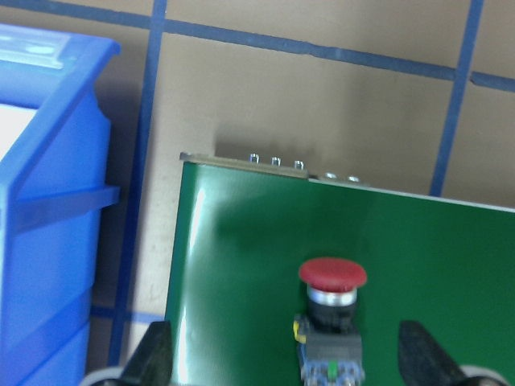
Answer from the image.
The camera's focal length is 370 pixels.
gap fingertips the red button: 3 in
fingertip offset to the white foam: left by 7 in, then up by 4 in, then forward by 5 in
